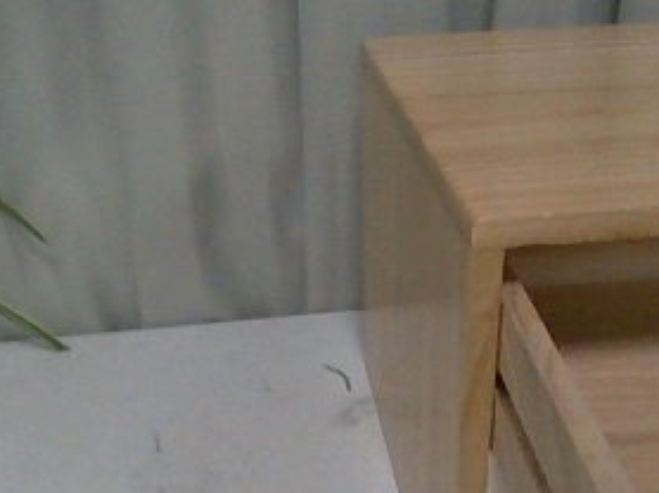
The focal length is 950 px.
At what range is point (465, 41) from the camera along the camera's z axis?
0.535 m

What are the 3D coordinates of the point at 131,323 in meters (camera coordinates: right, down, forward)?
(-0.137, 0.054, 0.655)

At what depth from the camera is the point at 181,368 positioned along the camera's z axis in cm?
61.5

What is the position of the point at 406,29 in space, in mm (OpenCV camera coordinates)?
(45, -126, 572)

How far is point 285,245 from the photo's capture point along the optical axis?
0.635m

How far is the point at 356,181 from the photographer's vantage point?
0.607 metres

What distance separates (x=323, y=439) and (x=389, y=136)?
7.37 inches

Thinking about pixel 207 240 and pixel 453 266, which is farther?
pixel 207 240

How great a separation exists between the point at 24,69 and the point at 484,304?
14.55 inches

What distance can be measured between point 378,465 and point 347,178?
0.187 metres

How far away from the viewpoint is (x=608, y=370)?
1.217ft

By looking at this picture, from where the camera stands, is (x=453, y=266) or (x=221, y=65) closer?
(x=453, y=266)

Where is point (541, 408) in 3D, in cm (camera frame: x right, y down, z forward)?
(6.2, 4.8, 27.4)

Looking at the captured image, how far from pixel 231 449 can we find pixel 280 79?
224 millimetres

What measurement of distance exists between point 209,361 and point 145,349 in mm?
49

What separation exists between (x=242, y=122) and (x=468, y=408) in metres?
0.315

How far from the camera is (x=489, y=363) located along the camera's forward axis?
1.046 feet

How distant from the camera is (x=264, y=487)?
1.643ft

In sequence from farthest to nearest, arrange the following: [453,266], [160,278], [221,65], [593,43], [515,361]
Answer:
[160,278] → [221,65] → [593,43] → [453,266] → [515,361]

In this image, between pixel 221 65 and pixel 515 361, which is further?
pixel 221 65

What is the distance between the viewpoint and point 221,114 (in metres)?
0.590

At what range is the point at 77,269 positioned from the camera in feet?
2.066

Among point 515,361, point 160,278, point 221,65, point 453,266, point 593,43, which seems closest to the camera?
point 515,361
